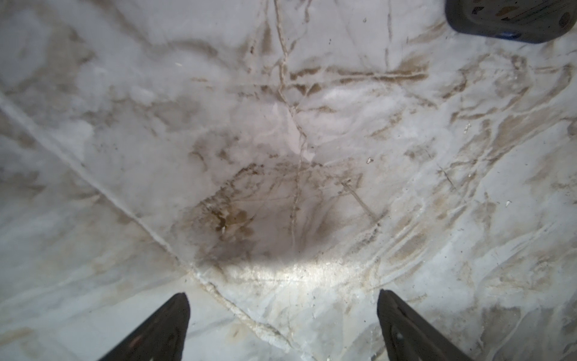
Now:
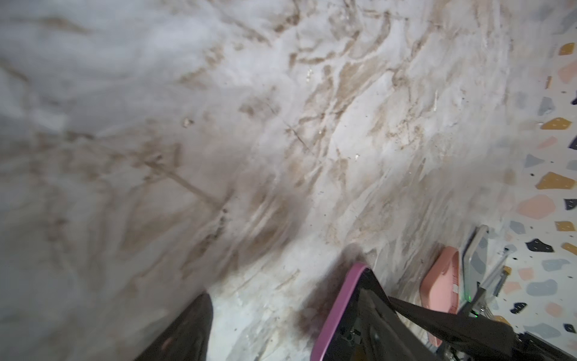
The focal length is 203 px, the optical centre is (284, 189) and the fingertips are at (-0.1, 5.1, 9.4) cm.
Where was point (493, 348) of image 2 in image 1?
out of view
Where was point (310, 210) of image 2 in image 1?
[447, 243]
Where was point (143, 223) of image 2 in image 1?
[330, 220]
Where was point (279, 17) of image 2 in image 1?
[448, 87]
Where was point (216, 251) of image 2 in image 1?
[366, 253]
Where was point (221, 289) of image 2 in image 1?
[362, 283]
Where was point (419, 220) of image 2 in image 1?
out of view
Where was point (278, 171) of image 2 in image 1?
[425, 202]
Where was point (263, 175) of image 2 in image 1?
[412, 204]
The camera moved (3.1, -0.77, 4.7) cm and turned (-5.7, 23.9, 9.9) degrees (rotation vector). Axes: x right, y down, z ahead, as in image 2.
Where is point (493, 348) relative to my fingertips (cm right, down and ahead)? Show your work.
Same point in image 1: out of view, so can't triangulate
Depth by eye ≈ 14.0 cm
Right of the camera ≈ 14.5 cm
Down from the camera ≈ 10.2 cm
Offset = (right, down, depth) − fingertips = (14.5, 10.2, 14.0) − (-0.1, 5.1, 9.4) = (14.6, 5.1, 4.6) cm
If I closed now, would that point be between the fingertips? no
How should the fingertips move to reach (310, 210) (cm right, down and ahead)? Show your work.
Same point in image 1: (447, 243)
Lens distortion: small
Without the rotation = (447, 243) rotated by (5.7, -23.9, -9.9) degrees = (340, 197)
Disparity in x = 340 − 310 = 30 px
Pixels from centre = 340 − 284 = 56 px
Depth = (focal length × move right − pixels from centre × move ahead) ÷ disparity = (203 × 3.1 − 56 × 4.7) ÷ 30 = (629.3 − 263.2) ÷ 30 = 366.1 ÷ 30 = 12.2 cm
Right of the camera = (x − centre x) × depth ÷ focal length = (310 − 284) × 12.2 ÷ 203 = 1.6 cm
Down from the camera = (y − centre y) × depth ÷ focal length = (210 − 189) × 12.2 ÷ 203 = 1.3 cm
Offset = (right, down, depth) − fingertips = (1.6, 1.3, 12.2) − (-0.1, 5.1, 9.4) = (1.7, -3.8, 2.8) cm
If I closed now, would that point be between the fingertips? no
